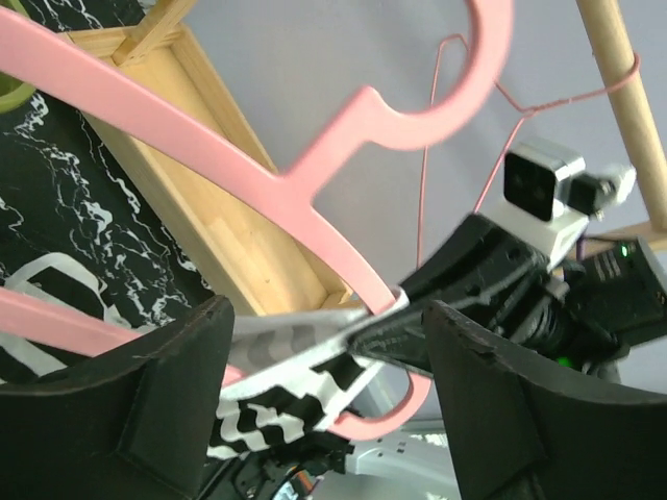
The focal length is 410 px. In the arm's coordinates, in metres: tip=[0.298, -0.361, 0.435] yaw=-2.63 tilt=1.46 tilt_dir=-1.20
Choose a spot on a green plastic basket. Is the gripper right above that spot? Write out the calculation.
Green plastic basket: at (17, 91)
Going straight down, the gripper lands: left of the picture
Gap right in the picture: about -0.103 m, ignoring height (the point only appears right of the landing spot because of the viewpoint)
Gap up in the picture: about 0.216 m
Picture right, in the arm's axes = (cos(yaw), sin(yaw)) = (cos(-2.63), sin(-2.63)) = (-0.872, -0.490)
Picture up, in the arm's axes = (-sin(yaw), cos(yaw)) = (0.490, -0.872)
Move = gap right * picture right + gap up * picture up = -0.103 * (-0.872, -0.490) + 0.216 * (0.490, -0.872) = (0.196, -0.138) m
Goal = tip + move = (0.298, -0.361) + (0.196, -0.138) = (0.494, -0.499) m
Length of the move = sqrt(0.196^2 + (-0.138)^2) = 0.240 m
Lined up (within 0.02 m)? 0.240 >= 0.02, so no
